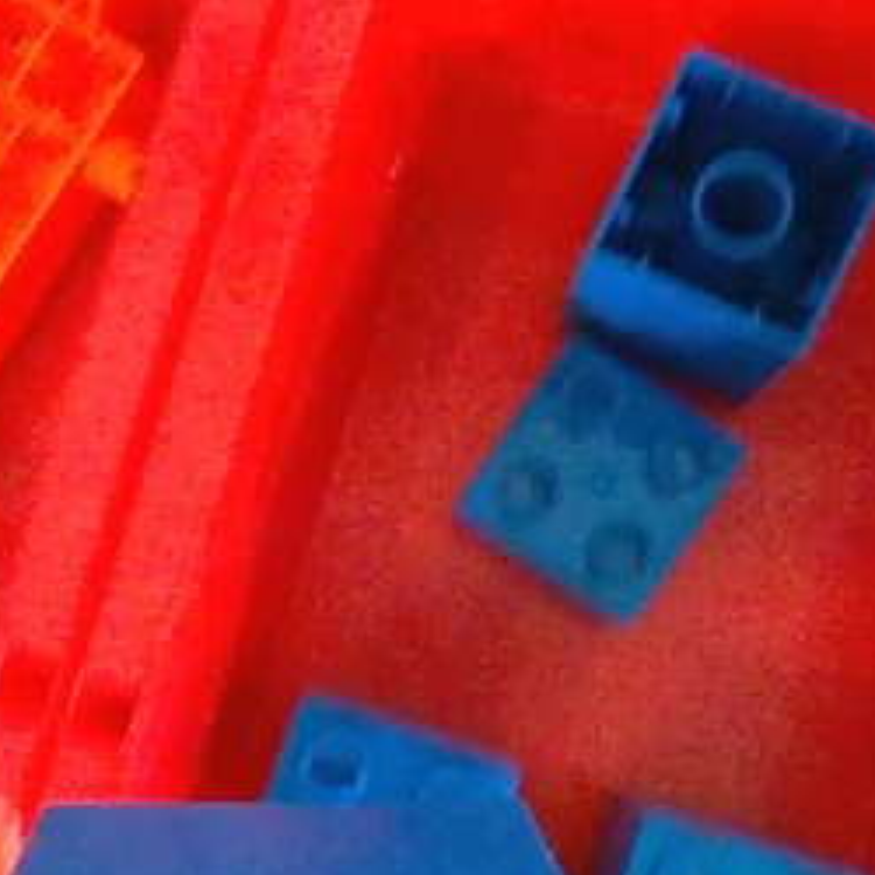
Input: Seen by the camera, which item is not farther right, the blue lego at (740, 218) or the small blue brick at (348, 754)?
Output: the small blue brick
Input: Would the blue lego at (740, 218) be right of centre in a horizontally flipped copy of this image?
Output: no
